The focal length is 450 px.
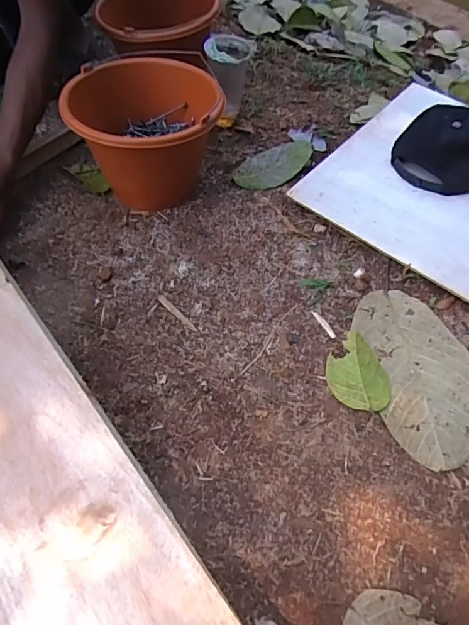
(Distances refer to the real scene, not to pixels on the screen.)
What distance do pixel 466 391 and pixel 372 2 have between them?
2289mm

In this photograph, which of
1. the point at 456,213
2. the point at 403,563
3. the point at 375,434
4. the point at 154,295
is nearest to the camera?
the point at 403,563

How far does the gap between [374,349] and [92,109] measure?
1.874 ft

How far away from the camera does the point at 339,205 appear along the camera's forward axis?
0.763 metres

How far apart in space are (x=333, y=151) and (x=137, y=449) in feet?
2.086

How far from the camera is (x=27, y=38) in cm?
68.9

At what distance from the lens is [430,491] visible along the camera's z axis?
1.753 feet

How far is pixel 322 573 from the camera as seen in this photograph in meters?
0.486

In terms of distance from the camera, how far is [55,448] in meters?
0.463

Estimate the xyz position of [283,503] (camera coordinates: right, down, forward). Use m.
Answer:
(0.057, 0.223, 0.524)

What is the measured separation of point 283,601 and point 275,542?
5.5 centimetres

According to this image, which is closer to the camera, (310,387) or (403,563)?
(403,563)

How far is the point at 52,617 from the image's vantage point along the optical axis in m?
0.393

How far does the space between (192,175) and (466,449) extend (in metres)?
0.624

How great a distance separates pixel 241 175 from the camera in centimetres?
83.1

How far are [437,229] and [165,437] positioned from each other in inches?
21.32

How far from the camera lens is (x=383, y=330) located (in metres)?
0.667

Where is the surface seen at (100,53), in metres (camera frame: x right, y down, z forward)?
(-0.299, -0.580, 1.007)

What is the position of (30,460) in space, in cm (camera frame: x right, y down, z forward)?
(-20.7, 15.1, 45.8)

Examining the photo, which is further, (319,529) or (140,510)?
(319,529)

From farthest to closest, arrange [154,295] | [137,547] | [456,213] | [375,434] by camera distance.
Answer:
[456,213]
[154,295]
[375,434]
[137,547]

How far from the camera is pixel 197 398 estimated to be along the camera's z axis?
589 mm

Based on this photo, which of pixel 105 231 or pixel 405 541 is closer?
pixel 405 541
